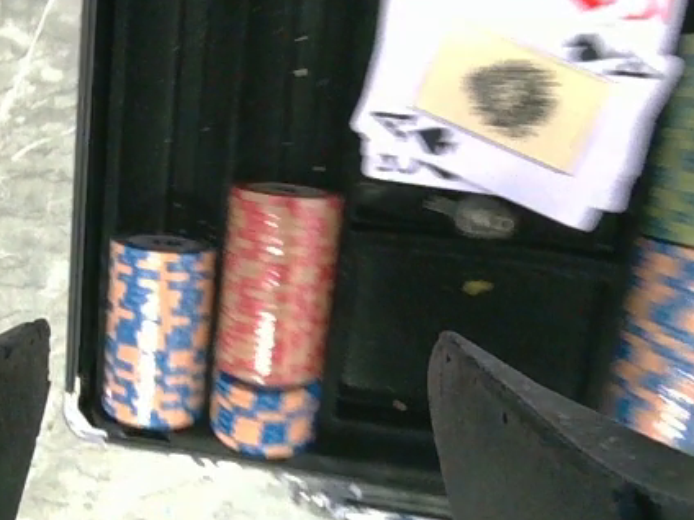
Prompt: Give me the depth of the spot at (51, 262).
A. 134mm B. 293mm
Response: B.

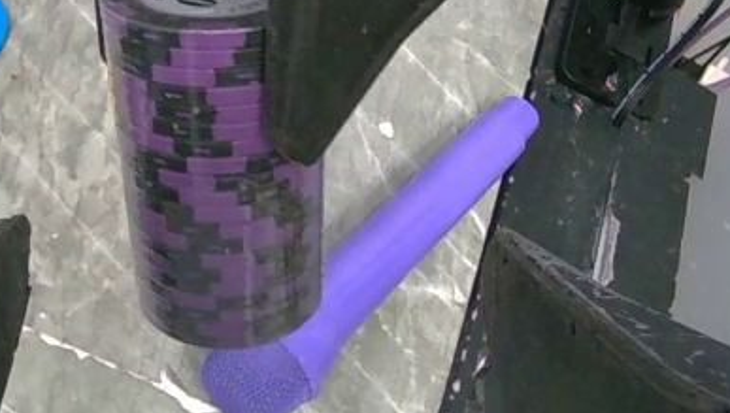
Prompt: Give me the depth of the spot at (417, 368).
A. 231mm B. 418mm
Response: B.

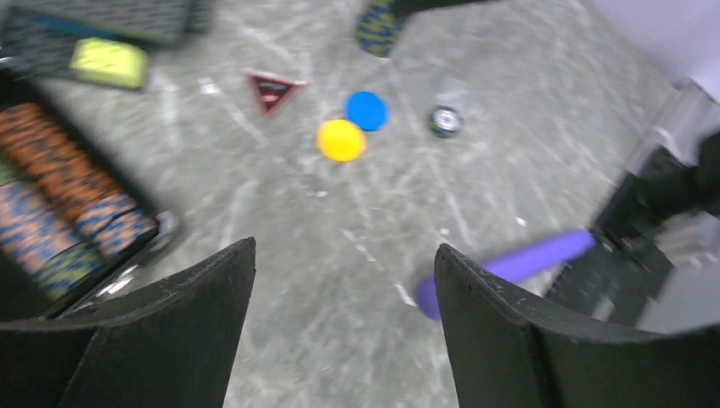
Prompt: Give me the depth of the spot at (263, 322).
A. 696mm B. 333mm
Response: B.

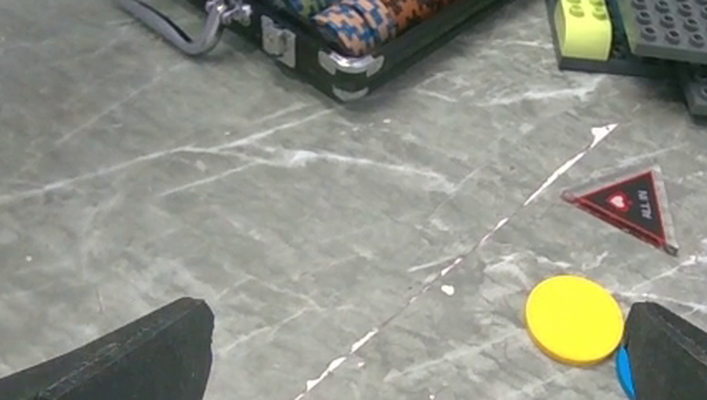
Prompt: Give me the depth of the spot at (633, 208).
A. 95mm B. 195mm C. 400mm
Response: C.

